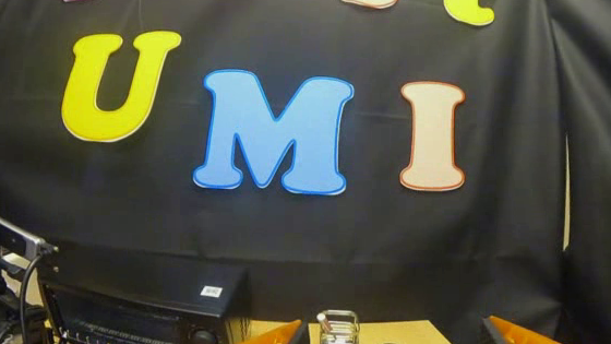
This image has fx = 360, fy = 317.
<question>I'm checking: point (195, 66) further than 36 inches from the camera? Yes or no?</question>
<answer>no</answer>
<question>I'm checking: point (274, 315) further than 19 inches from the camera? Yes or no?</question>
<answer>yes</answer>
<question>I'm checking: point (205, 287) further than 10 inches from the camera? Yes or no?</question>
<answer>yes</answer>
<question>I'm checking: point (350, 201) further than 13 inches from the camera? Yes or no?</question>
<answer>yes</answer>
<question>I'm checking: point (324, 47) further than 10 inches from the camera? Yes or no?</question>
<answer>yes</answer>
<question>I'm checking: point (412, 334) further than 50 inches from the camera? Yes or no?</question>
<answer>no</answer>
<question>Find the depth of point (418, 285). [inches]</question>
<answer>The range from the camera to point (418, 285) is 27.8 inches.</answer>
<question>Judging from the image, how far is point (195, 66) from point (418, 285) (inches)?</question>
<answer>Point (195, 66) and point (418, 285) are 28.8 inches apart.</answer>
